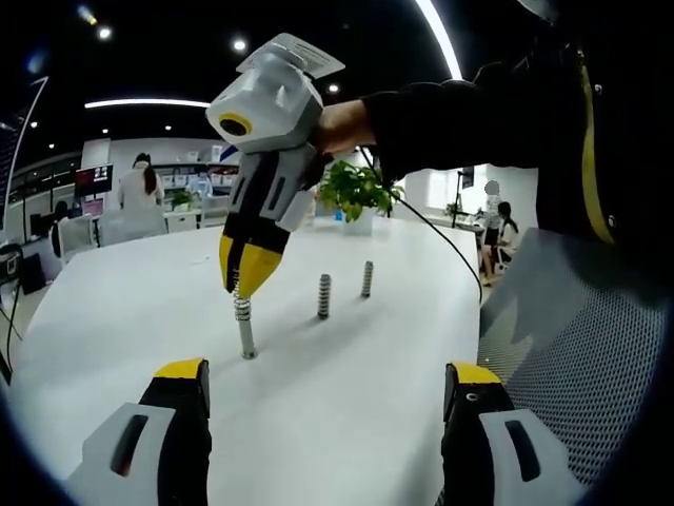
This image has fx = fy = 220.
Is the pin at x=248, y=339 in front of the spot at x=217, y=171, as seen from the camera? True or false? True
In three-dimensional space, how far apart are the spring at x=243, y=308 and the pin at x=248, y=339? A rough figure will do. 4 centimeters
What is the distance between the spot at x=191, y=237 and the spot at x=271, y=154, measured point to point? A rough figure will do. 82 centimeters
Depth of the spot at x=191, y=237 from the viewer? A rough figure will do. 79 centimeters
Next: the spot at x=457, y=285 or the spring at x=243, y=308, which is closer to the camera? The spring at x=243, y=308
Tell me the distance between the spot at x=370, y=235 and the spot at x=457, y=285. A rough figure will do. 59 centimeters
